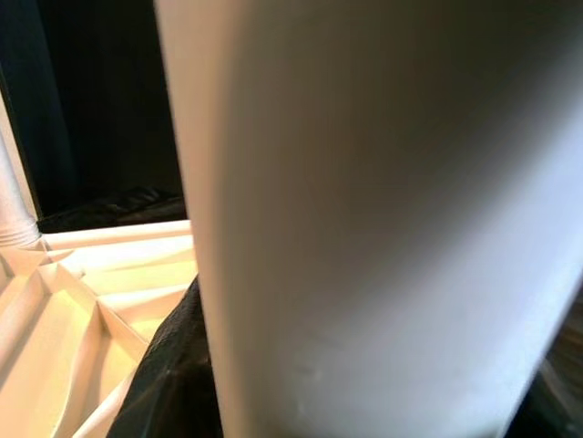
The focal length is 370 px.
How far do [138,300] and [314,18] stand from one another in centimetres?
34.6

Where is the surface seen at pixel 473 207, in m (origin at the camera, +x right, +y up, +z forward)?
(0.025, 0.001, 0.051)

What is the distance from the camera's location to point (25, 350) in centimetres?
29.6

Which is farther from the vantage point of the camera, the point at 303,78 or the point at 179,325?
the point at 179,325

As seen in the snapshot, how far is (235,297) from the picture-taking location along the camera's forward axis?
0.06 m

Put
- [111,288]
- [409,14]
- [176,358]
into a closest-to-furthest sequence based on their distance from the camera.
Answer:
1. [409,14]
2. [176,358]
3. [111,288]

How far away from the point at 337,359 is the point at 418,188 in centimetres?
3.1

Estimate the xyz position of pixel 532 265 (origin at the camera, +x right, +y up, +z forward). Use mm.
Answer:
(36, -8, 55)

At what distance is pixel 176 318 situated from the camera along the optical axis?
0.235ft

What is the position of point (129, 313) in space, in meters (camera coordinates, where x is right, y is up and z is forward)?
(-0.144, -0.089, 0.326)

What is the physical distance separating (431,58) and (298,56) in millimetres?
16

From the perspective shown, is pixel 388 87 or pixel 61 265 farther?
pixel 61 265

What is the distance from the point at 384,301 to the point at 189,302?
3.9 centimetres

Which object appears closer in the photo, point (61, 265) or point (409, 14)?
point (409, 14)

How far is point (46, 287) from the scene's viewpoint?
37.3cm

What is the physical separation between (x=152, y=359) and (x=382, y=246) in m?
0.04

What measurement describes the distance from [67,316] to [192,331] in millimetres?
338

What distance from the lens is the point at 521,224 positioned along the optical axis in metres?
0.05

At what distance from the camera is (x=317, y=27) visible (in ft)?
0.15

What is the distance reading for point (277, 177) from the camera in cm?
5.2

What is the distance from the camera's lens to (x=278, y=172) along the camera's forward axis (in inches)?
2.03

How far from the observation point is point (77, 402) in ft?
0.80

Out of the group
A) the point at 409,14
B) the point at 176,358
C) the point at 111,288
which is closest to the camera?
the point at 409,14
